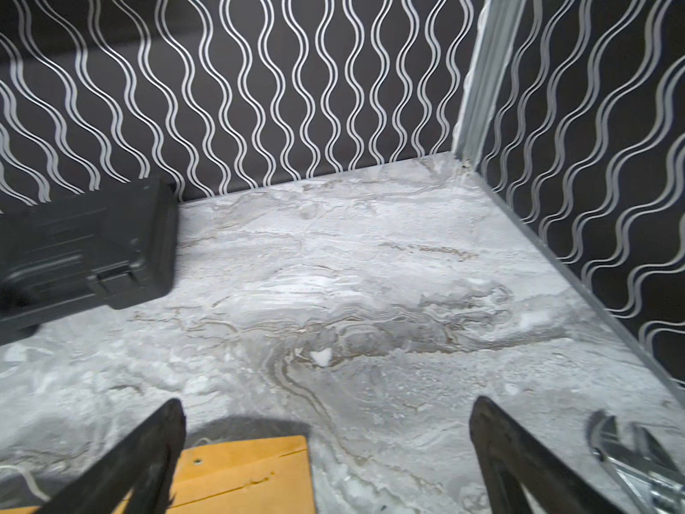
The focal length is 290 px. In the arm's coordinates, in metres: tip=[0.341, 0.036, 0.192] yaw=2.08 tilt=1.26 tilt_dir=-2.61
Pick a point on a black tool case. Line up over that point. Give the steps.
Black tool case: pixel (81, 252)
Where the gripper would land: (349, 503)
Gap right in the image ≈ -0.311 m
Gap up in the image ≈ 0.212 m
Image right, in the arm's axes = (cos(yaw), sin(yaw)) = (cos(2.08), sin(2.08)) = (-0.487, 0.873)
Image up, in the arm's axes = (-sin(yaw), cos(yaw)) = (-0.873, -0.487)
Move = gap right × image right + gap up × image up = -0.311 × (-0.487, 0.873) + 0.212 × (-0.873, -0.487) = (-0.034, -0.375) m
Target = tip + move = (0.341, 0.036) + (-0.034, -0.375) = (0.307, -0.339) m
Length of the move = √((-0.034)² + (-0.375)²) = 0.377 m
Already lined up (within 0.02 m)? 0.377 ≥ 0.02, so no
